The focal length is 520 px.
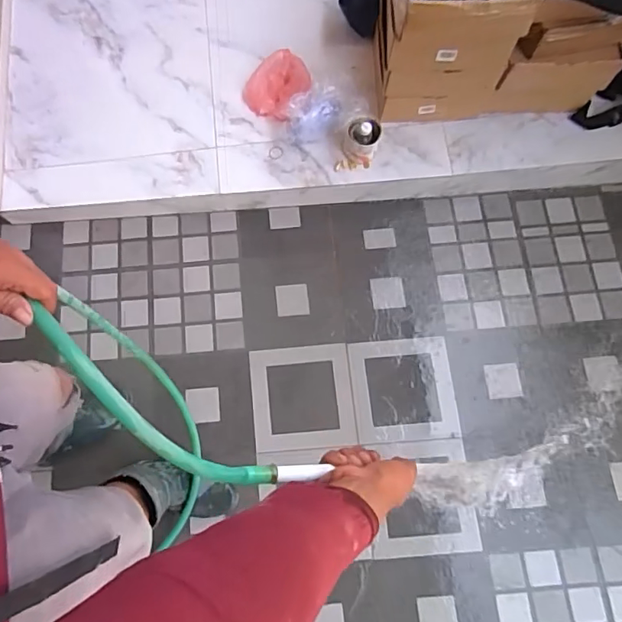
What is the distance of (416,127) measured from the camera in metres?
1.37

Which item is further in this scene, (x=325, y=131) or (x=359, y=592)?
(x=325, y=131)

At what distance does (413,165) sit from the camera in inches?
53.80

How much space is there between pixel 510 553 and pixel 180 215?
1.16 meters

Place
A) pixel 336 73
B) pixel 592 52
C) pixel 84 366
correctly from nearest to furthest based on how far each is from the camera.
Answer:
1. pixel 84 366
2. pixel 592 52
3. pixel 336 73

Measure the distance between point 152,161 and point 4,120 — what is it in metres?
0.45

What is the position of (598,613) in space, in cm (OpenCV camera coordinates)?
(62.3, 66.1, 125.2)

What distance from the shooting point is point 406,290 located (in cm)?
140.8

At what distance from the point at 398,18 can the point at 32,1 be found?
116.2 cm

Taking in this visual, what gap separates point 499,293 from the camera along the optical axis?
1.43 metres

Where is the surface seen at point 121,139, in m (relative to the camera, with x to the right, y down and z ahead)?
(-0.521, -0.473, 1.344)

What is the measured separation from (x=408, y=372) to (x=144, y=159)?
89.4 cm

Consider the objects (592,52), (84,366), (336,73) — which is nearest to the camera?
(84,366)

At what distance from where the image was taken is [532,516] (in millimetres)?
1292

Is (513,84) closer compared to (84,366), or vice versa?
(84,366)

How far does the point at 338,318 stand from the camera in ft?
4.53

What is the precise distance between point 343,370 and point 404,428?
203 mm

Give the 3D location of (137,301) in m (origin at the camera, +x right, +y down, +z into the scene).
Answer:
(-0.472, -0.030, 1.354)

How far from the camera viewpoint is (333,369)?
1.34 meters

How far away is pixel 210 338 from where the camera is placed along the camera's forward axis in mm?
1345

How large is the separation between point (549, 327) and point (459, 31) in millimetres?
764

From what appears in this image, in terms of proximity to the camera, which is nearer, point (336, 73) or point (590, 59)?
point (590, 59)

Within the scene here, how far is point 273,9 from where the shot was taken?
4.817 feet
